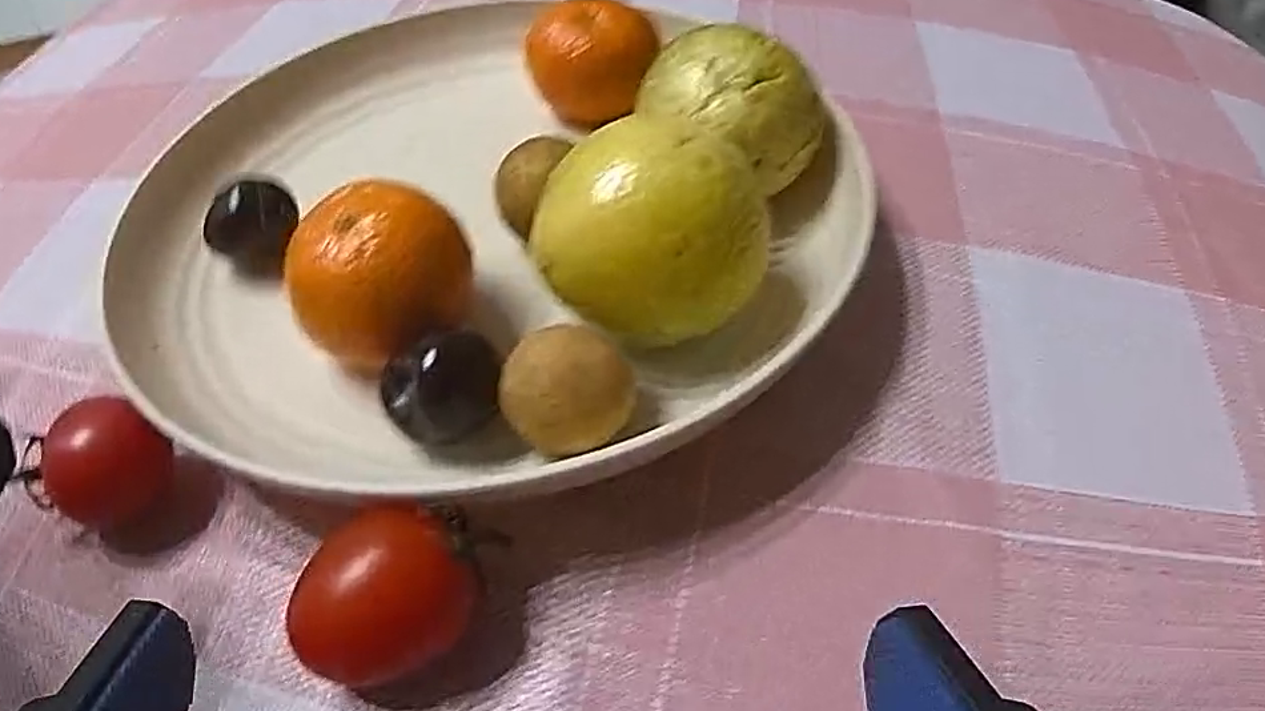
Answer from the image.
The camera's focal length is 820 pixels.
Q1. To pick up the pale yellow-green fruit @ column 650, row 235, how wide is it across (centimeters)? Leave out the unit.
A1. 4.6

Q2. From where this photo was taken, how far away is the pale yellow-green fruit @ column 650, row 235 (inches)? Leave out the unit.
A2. 5.8

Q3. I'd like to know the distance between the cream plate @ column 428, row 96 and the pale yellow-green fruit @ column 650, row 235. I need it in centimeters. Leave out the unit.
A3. 14.6

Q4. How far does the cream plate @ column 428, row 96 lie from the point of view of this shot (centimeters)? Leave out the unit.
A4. 26.1

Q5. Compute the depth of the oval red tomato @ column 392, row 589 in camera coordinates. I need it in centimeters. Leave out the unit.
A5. 12.6

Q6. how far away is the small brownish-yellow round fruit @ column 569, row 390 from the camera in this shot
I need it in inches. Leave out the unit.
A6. 5.8

